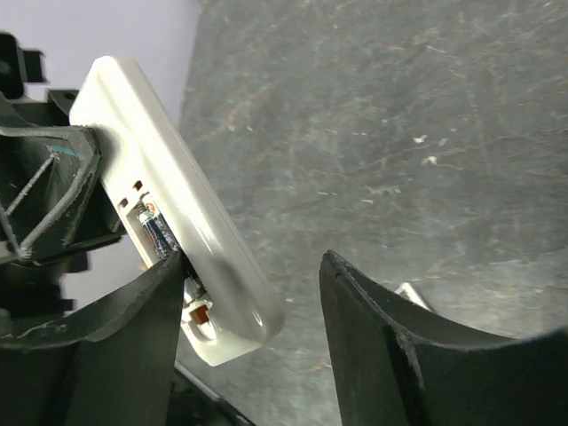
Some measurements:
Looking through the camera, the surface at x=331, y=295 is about 13cm away.
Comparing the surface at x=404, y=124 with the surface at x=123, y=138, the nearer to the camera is the surface at x=123, y=138.
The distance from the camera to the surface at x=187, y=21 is 80cm.
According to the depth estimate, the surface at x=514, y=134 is 31cm from the camera.
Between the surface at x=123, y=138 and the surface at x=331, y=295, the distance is 10cm.
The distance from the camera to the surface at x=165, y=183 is 14cm.
